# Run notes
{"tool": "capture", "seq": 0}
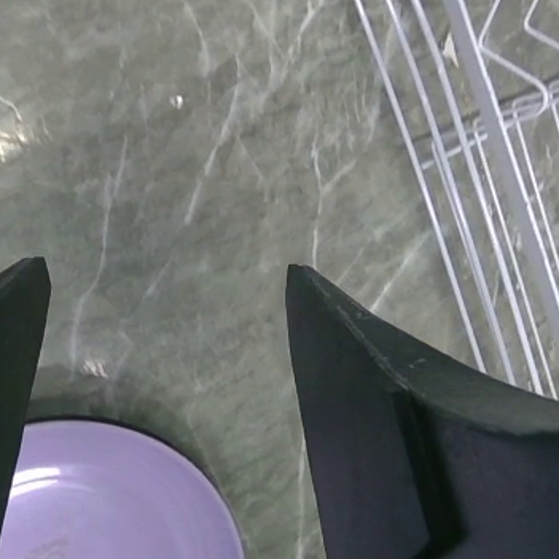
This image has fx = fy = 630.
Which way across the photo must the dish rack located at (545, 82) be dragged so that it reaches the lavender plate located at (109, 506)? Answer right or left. left
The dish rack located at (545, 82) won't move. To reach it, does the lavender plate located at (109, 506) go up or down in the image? up
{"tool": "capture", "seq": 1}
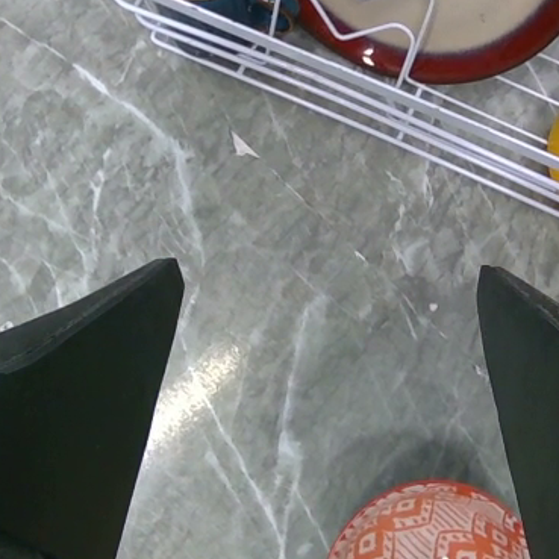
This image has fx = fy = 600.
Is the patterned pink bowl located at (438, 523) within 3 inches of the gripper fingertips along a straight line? no
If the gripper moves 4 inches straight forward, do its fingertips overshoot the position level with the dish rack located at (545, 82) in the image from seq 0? no
